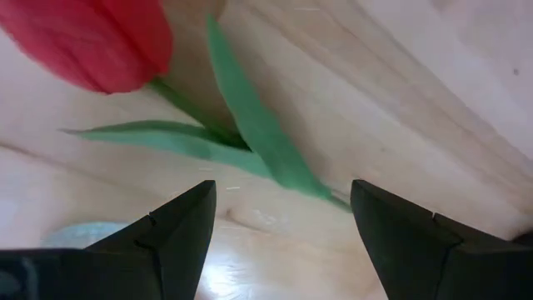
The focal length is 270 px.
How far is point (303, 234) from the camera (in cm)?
16.7
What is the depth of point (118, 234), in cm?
6.5
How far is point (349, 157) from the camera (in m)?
0.142
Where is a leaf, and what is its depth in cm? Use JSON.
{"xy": [184, 138], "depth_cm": 11.0}
